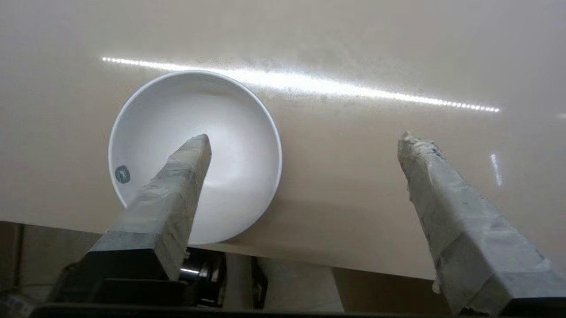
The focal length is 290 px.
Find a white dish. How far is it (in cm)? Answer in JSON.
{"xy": [193, 103], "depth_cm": 21.8}
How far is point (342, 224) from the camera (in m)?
0.251
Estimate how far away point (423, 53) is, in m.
0.241
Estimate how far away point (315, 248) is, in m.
0.253
